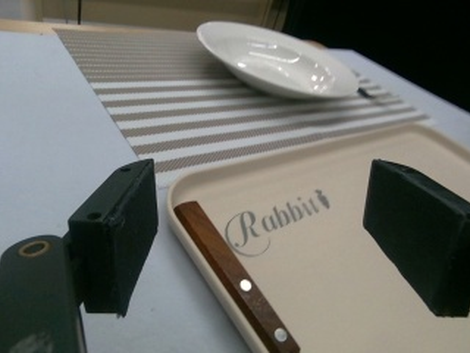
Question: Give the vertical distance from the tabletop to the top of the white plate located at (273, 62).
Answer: ~3.5 cm

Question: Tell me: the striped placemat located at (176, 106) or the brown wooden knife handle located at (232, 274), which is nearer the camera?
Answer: the brown wooden knife handle

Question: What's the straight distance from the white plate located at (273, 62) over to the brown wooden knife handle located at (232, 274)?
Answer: ~37.5 cm

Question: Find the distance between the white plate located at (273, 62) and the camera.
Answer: ~46.1 cm

